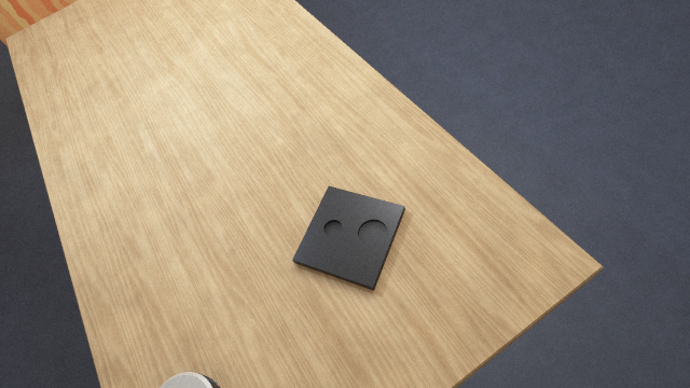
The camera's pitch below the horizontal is 57°.
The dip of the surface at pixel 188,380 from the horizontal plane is 2°.
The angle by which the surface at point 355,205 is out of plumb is 90°.
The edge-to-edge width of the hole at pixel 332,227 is 2.6 centimeters.
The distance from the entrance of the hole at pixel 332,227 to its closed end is 0.7 centimeters.
